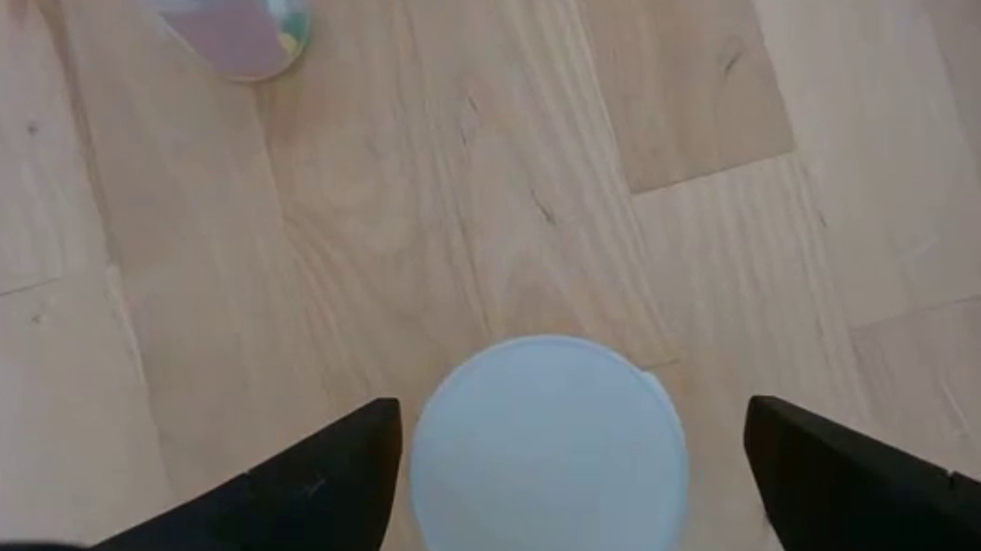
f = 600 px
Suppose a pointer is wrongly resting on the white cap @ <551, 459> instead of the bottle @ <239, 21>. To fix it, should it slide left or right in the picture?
left
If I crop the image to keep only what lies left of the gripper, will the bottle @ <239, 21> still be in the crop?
yes
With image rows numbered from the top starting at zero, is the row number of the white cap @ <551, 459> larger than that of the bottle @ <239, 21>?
yes
